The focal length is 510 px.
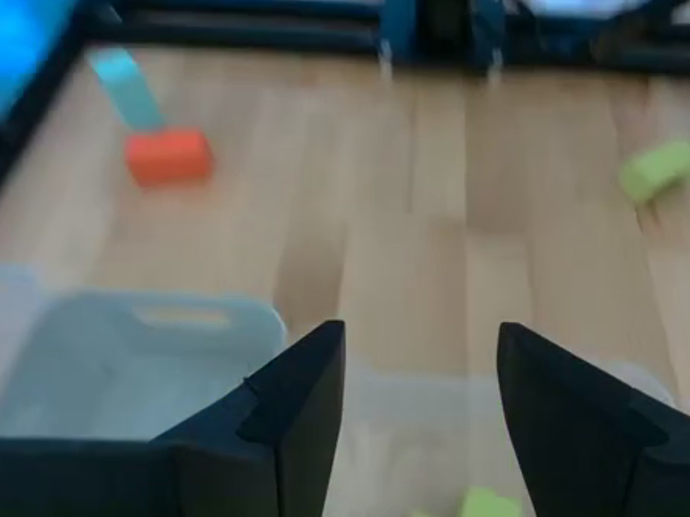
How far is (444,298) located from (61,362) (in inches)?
9.67

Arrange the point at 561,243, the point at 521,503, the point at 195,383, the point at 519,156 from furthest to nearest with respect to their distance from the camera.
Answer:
the point at 519,156 > the point at 561,243 > the point at 195,383 > the point at 521,503

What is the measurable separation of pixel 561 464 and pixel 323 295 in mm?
299

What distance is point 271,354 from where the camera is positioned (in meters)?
0.329

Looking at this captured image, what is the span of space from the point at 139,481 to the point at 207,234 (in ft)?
1.236

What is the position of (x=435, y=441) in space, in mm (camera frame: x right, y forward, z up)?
(57, 311, -114)

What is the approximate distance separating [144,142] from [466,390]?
1.035 feet

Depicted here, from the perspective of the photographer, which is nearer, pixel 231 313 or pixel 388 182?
pixel 231 313

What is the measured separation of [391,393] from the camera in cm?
32.9

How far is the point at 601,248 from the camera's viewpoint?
38.2cm

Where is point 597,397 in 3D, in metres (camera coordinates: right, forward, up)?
(0.036, 0.068, -0.020)

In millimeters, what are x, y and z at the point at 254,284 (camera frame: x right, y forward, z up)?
(-66, 375, -19)

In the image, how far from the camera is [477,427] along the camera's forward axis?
315 millimetres

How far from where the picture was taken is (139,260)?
15.28 inches

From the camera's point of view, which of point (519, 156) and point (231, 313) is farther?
point (519, 156)

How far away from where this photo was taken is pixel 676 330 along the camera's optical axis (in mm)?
344

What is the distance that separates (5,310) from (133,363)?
105 mm

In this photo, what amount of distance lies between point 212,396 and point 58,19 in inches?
17.50

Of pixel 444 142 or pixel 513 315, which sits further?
pixel 444 142

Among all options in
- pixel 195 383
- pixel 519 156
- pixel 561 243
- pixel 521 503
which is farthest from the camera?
pixel 519 156

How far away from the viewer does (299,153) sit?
44.4 cm

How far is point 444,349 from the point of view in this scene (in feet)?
1.125

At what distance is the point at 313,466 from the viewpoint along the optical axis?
78 millimetres
